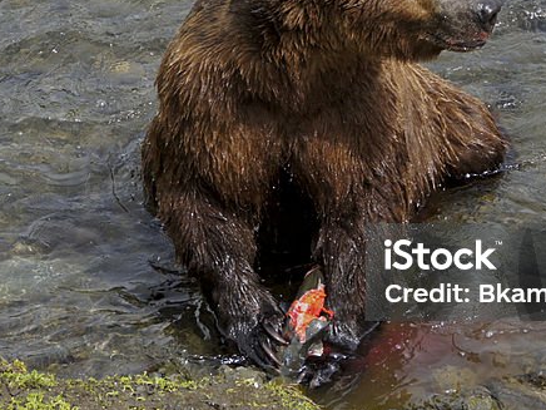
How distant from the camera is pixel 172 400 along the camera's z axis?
464 cm

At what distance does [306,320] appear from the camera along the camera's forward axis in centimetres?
564

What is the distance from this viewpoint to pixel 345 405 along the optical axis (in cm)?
519

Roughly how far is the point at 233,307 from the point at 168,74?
3.16 ft

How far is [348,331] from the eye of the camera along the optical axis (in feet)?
18.4

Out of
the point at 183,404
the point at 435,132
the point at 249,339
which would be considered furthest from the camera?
the point at 435,132

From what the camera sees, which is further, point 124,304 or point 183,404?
point 124,304

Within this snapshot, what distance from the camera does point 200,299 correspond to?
5889 mm

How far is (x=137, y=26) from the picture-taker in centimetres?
789

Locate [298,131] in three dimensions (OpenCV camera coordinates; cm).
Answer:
(10, -29, 553)

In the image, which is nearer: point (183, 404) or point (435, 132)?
point (183, 404)

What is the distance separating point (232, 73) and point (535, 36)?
9.88ft

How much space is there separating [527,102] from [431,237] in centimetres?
138

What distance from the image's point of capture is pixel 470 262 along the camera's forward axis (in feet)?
20.3

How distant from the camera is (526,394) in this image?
16.9 ft

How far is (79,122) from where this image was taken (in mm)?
7183

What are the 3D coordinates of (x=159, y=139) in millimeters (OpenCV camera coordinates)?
(-468, -269, 5750)

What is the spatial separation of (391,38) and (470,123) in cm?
161

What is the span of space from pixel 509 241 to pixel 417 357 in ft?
3.74

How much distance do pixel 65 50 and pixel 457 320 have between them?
307 centimetres

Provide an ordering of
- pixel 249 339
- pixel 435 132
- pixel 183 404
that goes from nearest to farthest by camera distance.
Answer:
pixel 183 404 → pixel 249 339 → pixel 435 132

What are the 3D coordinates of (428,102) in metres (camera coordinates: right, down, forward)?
(0.73, -0.48, 6.56)
